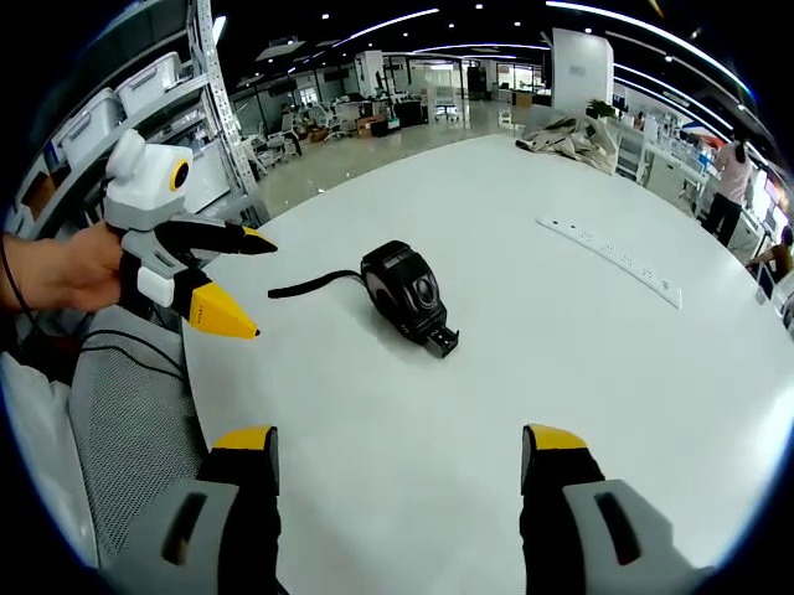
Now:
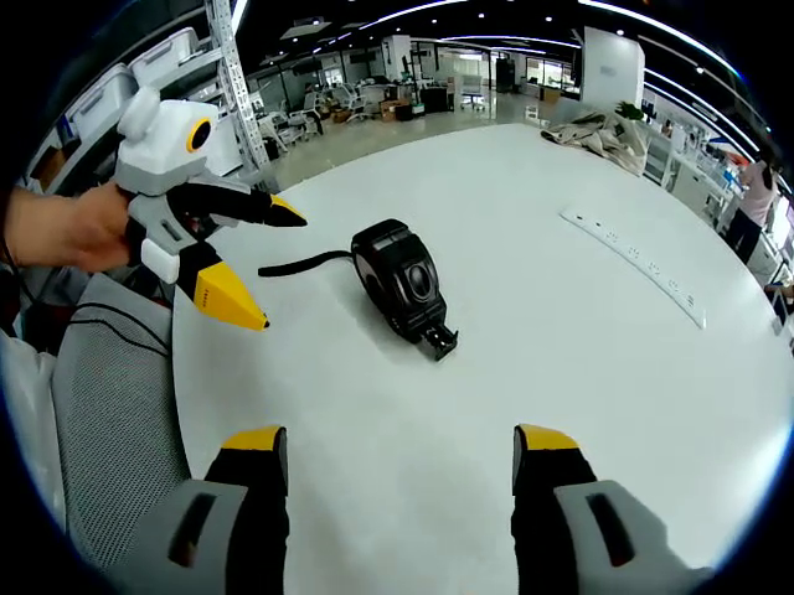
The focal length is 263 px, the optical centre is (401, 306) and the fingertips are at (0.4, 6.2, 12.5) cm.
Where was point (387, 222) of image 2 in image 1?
[392, 243]
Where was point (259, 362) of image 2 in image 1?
[277, 373]
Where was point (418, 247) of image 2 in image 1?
[421, 263]
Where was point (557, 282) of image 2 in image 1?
[540, 282]
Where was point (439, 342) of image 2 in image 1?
[444, 341]
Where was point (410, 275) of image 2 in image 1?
[417, 287]
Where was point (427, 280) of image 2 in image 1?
[431, 290]
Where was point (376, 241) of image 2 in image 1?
[386, 260]
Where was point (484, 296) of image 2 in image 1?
[477, 301]
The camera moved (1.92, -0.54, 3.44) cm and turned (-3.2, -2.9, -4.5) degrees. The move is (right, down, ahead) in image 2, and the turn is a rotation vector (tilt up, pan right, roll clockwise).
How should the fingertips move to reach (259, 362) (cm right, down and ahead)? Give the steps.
Same point in image 1: (277, 373)
Lens distortion: too large to triangulate
Depth ≈ 23.0 cm
Right of the camera ≈ -14.1 cm
Down from the camera ≈ 5.6 cm
From the fingertips = (right, down, depth) - fingertips = (-14.1, 5.6, 23.0) - (0.4, 6.2, 12.5) = (-14.5, -0.6, 10.5) cm
Between the fingers? no
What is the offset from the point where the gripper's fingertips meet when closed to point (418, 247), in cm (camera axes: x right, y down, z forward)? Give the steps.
Same point in image 1: (421, 263)
Lens distortion: small
Corrected for the turn = (421, 263) rotated by (3.2, 2.9, 4.5) degrees = (439, 250)
Shift in x = 439 - 418 = 21 px
Pixels from centre = 439 - 401 = 38 px
Depth = (focal length * move right - pixels from centre * move ahead) / shift = (263 * 1.92 - 38 * 3.44) / 21 = (504.96 - 130.72) / 21 = 374.24 / 21 = 17.8 cm
Right of the camera = (x - centre x) * depth / focal length = (418 - 401) * 17.8 / 263 = 1.2 cm
Down from the camera = (y - centre y) * depth / focal length = (247 - 306) * 17.8 / 263 = -4.0 cm
From the fingertips = (right, down, depth) - fingertips = (1.2, -4.0, 17.8) - (0.4, 6.2, 12.5) = (0.8, -10.2, 5.3) cm
Between the fingers? no
